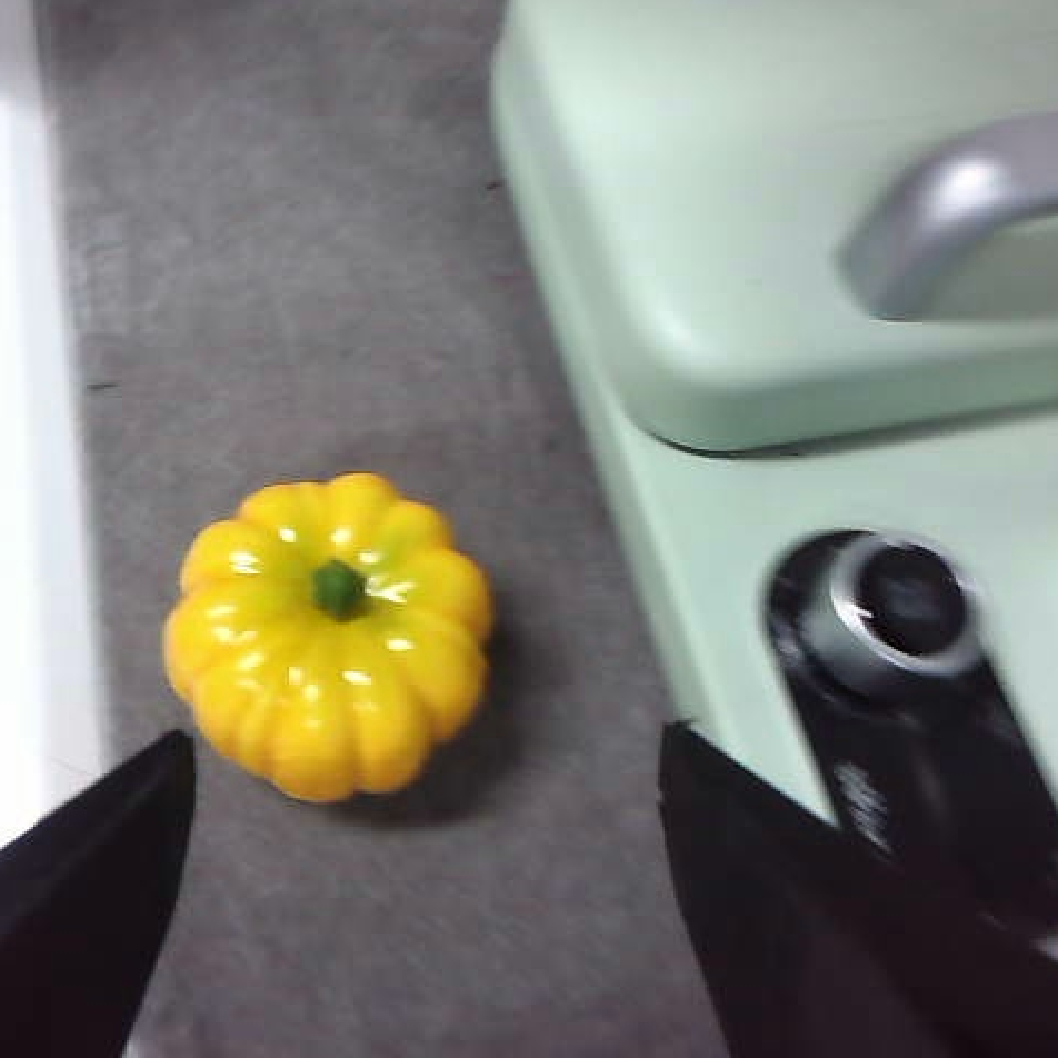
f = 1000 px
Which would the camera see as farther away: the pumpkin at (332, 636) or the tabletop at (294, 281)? tabletop
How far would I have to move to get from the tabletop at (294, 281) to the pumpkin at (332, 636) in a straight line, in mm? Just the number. 158
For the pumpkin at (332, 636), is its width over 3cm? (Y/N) Y
